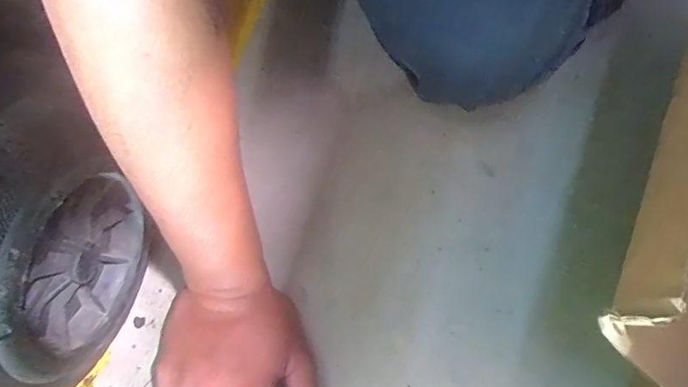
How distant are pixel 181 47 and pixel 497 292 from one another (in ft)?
0.953

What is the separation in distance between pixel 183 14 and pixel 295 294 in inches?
8.85

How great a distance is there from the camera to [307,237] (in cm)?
39.8

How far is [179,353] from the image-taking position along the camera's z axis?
1.069 ft

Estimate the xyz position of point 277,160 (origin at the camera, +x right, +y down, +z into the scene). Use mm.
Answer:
(-54, -27, 413)

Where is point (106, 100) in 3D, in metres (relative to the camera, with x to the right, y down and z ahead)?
(-0.108, -0.042, 0.228)

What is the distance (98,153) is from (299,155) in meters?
0.177

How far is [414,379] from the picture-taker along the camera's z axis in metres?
0.360

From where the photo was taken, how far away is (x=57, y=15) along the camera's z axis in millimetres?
205

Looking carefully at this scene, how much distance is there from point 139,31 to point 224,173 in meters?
0.093

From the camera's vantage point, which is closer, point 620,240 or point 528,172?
point 620,240

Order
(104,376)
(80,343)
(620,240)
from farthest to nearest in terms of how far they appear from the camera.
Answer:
(620,240) > (104,376) > (80,343)

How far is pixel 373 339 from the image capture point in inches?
14.53

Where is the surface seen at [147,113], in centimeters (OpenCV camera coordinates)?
(-9.0, -3.7, 23.1)

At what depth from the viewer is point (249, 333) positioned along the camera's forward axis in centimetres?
32.3

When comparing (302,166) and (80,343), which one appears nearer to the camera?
(80,343)

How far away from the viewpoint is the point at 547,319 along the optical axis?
37.8 centimetres

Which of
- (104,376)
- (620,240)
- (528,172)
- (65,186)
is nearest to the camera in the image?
(65,186)

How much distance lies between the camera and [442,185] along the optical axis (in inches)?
16.90

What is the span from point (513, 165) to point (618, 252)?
10.5 cm

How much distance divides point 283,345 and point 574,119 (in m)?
0.322

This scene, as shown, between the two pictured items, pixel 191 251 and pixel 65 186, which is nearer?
pixel 65 186

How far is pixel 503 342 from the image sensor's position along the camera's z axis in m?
0.372
